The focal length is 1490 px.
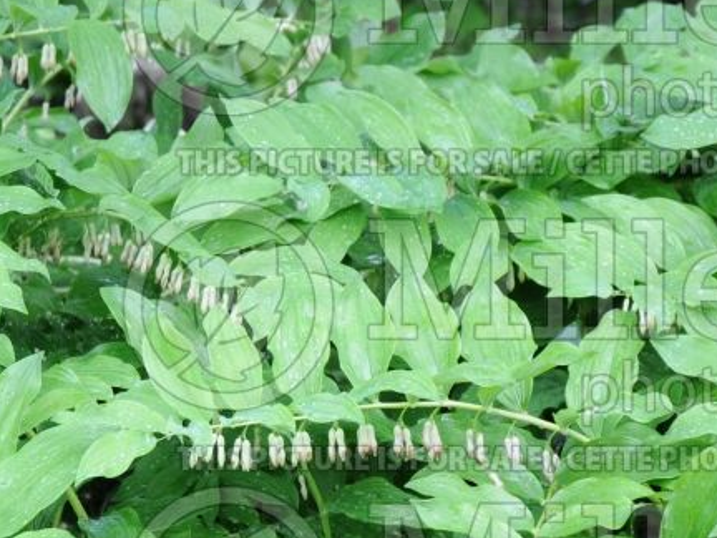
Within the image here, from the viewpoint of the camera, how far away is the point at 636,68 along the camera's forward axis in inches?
92.5

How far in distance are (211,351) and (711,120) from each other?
0.85m

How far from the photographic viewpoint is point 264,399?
1612 mm

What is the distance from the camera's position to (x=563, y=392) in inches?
76.6

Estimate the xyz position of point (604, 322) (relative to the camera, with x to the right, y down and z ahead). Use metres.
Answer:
(0.30, 0.07, 1.87)

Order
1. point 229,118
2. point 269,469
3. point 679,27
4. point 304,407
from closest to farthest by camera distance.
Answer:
point 304,407 → point 269,469 → point 229,118 → point 679,27

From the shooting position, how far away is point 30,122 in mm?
2331

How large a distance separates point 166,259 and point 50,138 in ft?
1.71

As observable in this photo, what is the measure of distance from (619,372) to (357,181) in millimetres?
400

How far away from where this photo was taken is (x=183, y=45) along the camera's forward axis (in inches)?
87.0

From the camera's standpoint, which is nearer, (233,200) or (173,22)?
(233,200)

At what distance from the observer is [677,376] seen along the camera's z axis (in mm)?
1969

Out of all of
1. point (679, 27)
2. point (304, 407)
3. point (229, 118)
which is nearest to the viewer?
point (304, 407)

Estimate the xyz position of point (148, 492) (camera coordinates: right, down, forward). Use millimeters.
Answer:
(-249, 265, 1755)

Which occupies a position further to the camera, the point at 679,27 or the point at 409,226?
the point at 679,27

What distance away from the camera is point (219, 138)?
2.04 m

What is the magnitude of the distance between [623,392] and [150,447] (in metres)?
0.62

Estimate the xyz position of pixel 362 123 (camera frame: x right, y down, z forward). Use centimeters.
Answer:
(0, -20, 202)

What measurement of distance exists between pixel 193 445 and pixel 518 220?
0.66 m

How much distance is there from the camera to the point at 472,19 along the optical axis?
6.36 meters

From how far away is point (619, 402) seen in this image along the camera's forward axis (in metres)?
1.77

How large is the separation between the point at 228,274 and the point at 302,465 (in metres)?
0.24

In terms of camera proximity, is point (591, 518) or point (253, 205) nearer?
point (591, 518)
